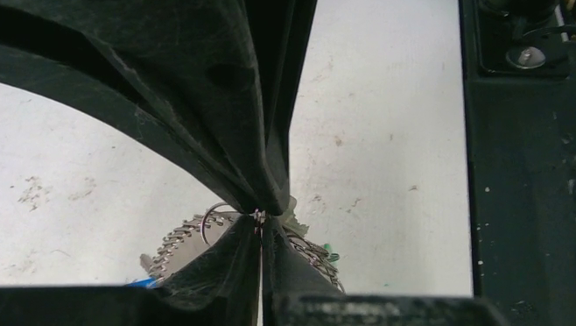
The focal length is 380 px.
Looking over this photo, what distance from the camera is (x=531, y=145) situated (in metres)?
0.294

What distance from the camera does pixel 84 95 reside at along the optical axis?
0.073 m

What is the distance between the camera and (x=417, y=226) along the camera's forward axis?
26.5cm

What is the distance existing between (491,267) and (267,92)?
215 millimetres

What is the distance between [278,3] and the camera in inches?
3.79

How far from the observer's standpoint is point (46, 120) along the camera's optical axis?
0.367 meters

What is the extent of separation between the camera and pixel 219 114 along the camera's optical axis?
83 millimetres

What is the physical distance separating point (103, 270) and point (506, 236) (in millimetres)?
283

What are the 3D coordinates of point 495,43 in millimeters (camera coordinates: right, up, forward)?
(189, 109, 356)

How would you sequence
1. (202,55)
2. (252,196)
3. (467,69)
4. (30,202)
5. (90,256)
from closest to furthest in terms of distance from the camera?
(202,55)
(252,196)
(90,256)
(30,202)
(467,69)

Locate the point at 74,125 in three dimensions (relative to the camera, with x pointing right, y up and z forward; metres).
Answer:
(-0.207, 0.036, 0.358)

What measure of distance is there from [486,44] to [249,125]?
344 mm

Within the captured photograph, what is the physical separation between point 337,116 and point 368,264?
0.135 meters

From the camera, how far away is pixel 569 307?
8.88 inches

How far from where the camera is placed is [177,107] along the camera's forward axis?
0.253 ft

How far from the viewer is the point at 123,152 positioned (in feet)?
1.089

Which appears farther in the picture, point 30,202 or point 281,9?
point 30,202

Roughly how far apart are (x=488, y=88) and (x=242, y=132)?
31.0 cm

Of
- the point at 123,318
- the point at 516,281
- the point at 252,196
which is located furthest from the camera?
the point at 516,281

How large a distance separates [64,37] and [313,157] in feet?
0.842

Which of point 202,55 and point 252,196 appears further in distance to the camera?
point 252,196

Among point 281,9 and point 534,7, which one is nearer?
point 281,9

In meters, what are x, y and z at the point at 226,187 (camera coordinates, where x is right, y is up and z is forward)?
(-0.019, -0.008, 0.115)
